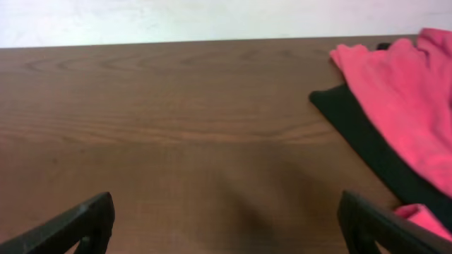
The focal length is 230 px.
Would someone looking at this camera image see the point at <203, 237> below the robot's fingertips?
Yes.
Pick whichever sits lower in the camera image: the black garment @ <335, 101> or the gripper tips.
In the camera image, the gripper tips appear lower than the black garment @ <335, 101>.
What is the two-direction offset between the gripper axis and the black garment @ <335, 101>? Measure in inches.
Shift 7.2 in right and 1.9 in down.
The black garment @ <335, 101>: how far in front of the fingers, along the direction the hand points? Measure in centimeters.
It's 29.0 cm.
